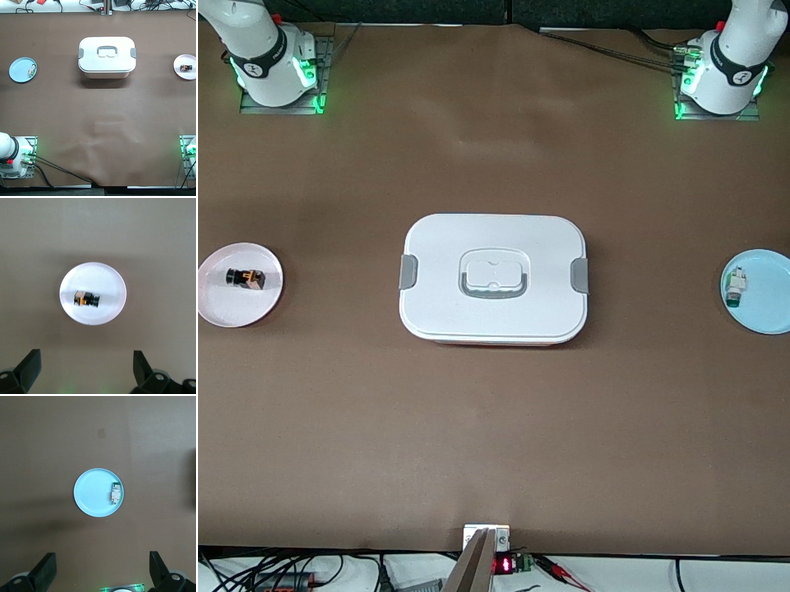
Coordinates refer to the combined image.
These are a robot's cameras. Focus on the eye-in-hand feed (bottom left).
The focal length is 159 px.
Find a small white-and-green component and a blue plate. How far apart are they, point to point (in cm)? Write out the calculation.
Small white-and-green component: at (116, 493), depth ≈ 56.9 cm
Blue plate: at (89, 498), depth ≈ 60.1 cm
Offset across the image ≈ 10.0 cm
Depth offset = 60.1 - 56.9 = 3.2 cm
Straight-line distance = √(offset across the image² + depth offset²) = √(10.0² + 3.2²) = 10.5 cm
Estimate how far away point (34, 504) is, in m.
0.603
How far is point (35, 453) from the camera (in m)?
0.565
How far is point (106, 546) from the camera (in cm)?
64.5
